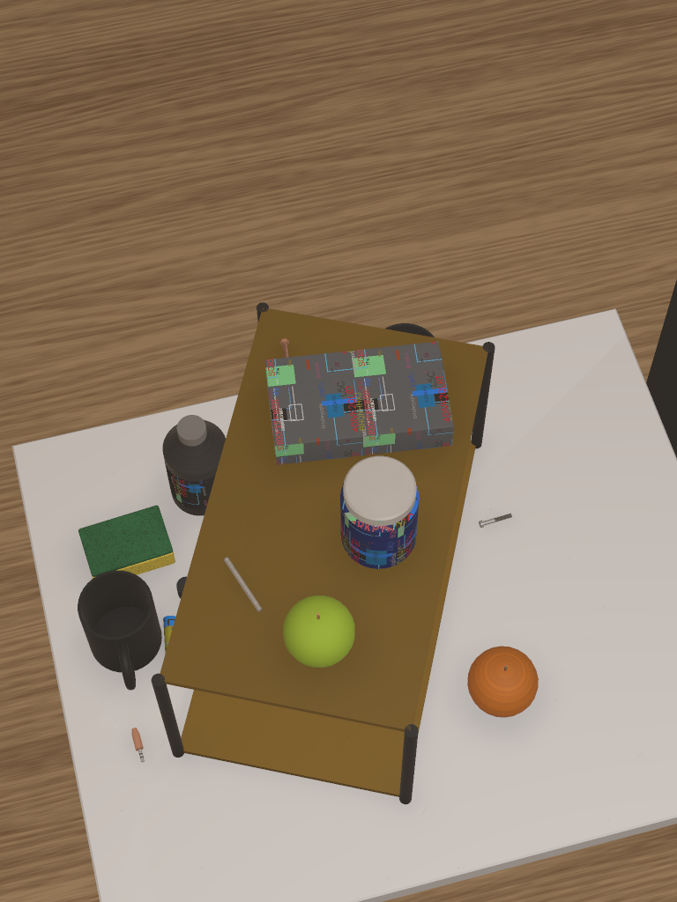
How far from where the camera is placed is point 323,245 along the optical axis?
9.749 ft

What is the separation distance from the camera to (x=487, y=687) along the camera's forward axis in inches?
66.41

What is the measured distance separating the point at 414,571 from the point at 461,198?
1541mm

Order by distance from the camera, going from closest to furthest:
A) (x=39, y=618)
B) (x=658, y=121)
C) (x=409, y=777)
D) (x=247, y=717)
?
(x=409, y=777)
(x=247, y=717)
(x=39, y=618)
(x=658, y=121)

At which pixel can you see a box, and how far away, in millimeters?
(359, 402), 1633 millimeters

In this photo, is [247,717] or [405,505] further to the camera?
[247,717]

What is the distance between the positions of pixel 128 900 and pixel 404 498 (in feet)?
1.619

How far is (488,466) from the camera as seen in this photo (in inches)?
73.74

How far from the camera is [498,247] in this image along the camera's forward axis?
296.6 centimetres

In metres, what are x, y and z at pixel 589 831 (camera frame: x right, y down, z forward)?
(0.248, 0.376, 1.676)

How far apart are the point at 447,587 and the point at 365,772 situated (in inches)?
8.76

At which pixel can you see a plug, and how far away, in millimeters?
[137,743], 1715 millimeters

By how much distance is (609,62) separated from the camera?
3.167 metres

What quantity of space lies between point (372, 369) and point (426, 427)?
0.083m

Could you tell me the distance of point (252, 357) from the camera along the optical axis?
5.595ft

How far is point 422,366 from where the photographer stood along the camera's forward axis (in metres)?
1.652

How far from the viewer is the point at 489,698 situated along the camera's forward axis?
1688mm

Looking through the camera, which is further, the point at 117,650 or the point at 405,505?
the point at 117,650

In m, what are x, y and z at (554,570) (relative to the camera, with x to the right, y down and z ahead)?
(0.230, 0.128, 1.812)
